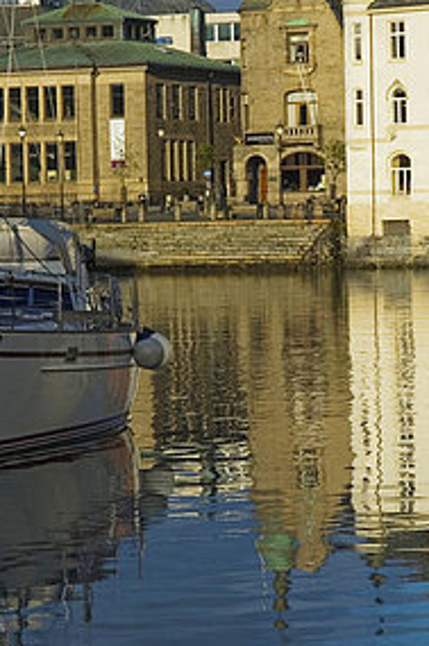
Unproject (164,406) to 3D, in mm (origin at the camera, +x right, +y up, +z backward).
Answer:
(-1031, -1735, -44906)

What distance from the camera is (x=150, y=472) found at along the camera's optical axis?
109 feet

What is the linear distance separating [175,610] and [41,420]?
1339cm

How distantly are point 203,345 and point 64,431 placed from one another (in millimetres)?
26415

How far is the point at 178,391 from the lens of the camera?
48653mm

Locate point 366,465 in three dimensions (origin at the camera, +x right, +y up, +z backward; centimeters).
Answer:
(232, -218, -3310)

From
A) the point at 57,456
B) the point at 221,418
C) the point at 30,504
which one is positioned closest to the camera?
the point at 30,504

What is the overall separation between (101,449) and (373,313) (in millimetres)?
42347

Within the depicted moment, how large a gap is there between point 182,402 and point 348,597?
78.7 ft

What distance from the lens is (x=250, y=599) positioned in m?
22.0

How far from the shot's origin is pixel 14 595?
2258 centimetres

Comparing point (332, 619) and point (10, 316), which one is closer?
point (332, 619)

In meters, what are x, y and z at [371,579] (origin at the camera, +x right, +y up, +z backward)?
(1.65, -2.71, -22.91)

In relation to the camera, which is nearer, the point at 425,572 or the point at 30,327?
the point at 425,572

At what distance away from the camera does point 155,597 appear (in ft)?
73.0

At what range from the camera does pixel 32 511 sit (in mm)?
28916

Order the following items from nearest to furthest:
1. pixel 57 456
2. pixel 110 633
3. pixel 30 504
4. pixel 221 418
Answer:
1. pixel 110 633
2. pixel 30 504
3. pixel 57 456
4. pixel 221 418

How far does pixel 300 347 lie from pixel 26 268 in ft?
61.5

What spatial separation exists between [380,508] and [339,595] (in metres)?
6.58

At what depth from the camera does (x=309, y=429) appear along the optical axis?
38.7 meters

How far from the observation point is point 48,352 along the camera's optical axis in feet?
111

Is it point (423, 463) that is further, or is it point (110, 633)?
point (423, 463)

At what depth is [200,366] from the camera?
54.8m
